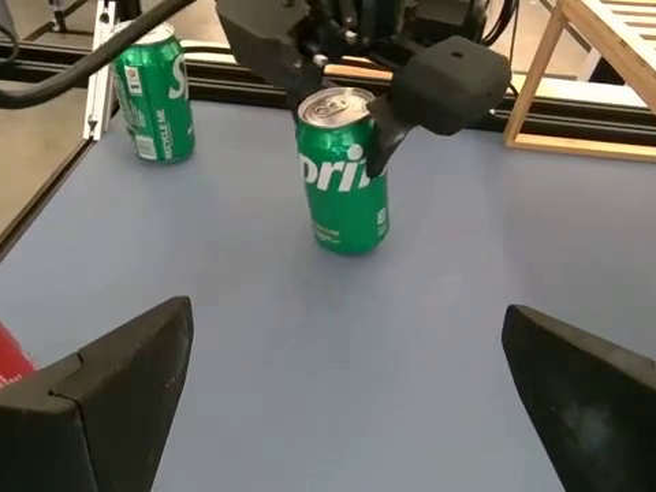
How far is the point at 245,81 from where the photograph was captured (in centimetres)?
56.7

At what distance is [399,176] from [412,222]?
7.1cm

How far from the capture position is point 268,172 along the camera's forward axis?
45.5 cm

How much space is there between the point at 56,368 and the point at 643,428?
0.299 ft

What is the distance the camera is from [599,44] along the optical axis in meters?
0.355

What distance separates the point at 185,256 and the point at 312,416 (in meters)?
0.170

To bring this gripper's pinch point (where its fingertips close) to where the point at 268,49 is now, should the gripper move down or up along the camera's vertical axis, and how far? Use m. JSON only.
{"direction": "up", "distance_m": 0.125}

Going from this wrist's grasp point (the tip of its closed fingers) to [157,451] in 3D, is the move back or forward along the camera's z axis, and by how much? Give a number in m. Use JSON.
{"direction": "back", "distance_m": 0.021}

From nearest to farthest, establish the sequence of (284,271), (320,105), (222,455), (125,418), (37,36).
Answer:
(125,418) < (222,455) < (320,105) < (284,271) < (37,36)

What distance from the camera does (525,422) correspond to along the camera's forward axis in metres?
0.292

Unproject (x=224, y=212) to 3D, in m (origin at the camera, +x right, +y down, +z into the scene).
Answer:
(-0.096, -0.031, 0.407)

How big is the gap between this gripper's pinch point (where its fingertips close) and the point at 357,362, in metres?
0.213

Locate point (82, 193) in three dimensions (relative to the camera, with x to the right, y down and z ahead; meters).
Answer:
(-0.232, -0.050, 0.407)

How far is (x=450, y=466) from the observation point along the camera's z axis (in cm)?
26.8

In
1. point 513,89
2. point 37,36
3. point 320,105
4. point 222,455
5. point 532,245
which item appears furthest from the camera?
point 37,36

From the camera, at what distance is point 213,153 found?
47.0 cm

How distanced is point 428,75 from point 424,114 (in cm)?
2.0

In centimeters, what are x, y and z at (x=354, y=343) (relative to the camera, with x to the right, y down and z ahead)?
(1.9, 7.1, 32.3)

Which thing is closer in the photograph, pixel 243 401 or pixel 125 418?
pixel 125 418

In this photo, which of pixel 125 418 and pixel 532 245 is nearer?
pixel 125 418

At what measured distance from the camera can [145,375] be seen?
0.079 m

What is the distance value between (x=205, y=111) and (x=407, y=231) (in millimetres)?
292

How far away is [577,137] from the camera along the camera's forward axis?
1.819 feet

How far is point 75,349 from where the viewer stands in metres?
0.296

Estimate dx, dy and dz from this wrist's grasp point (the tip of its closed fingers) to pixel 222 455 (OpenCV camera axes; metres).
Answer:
(-0.069, 0.105, 0.148)

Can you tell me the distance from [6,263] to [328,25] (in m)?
0.310

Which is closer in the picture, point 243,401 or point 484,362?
point 243,401
